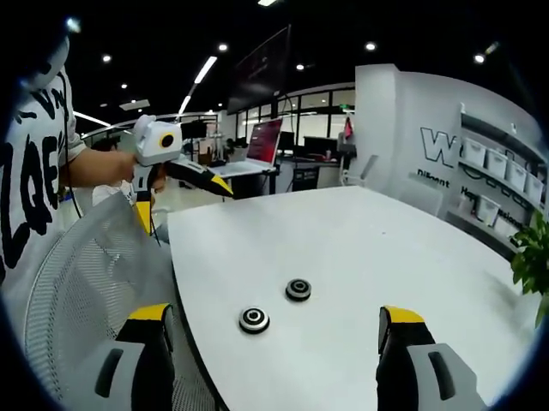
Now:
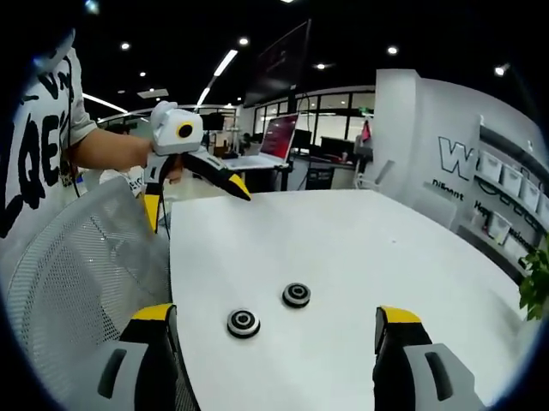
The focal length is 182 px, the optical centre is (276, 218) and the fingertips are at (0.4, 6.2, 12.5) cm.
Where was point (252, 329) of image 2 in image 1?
[263, 325]
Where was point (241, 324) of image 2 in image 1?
[252, 320]
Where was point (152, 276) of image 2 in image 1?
[153, 286]
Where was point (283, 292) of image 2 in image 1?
[286, 288]
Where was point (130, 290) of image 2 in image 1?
[132, 302]
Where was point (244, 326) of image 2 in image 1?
[255, 322]
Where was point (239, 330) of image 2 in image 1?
[251, 326]
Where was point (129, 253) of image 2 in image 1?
[129, 267]
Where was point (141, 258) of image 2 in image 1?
[140, 270]
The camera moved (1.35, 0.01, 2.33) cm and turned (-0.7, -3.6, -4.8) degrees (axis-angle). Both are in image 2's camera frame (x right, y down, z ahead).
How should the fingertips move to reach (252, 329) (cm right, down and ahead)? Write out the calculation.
In image 1: (263, 325)
Lens distortion: large, but it mostly cancels out here
Without the rotation = (263, 325) rotated by (0.7, 3.6, 4.8) degrees = (266, 321)
Shift in x = 266 - 252 = 14 px
Pixels from centre = 266 - 276 = -10 px
Depth = (focal length * move right - pixels from centre * move ahead) / shift = (182 * 1.35 - (-10) * 2.33) / 14 = (245.7 - (-23.3)) / 14 = 269 / 14 = 19.2 cm
Right of the camera ~ -2.9 cm
Down from the camera ~ 13.7 cm
From the fingertips = (right, down, depth) - fingertips = (-2.9, 13.7, 19.2) - (0.4, 6.2, 12.5) = (-3.3, 7.5, 6.7) cm
Would closing now pinch that exact spot? no
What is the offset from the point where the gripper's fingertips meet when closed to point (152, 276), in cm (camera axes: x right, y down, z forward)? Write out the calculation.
In image 1: (153, 286)
Lens distortion: too large to triangulate
Depth ~ 23.8 cm
Right of the camera ~ -20.5 cm
Down from the camera ~ 9.6 cm
From the fingertips = (right, down, depth) - fingertips = (-20.5, 9.6, 23.8) - (0.4, 6.2, 12.5) = (-20.9, 3.4, 11.3) cm
Would closing now pinch that exact spot? no
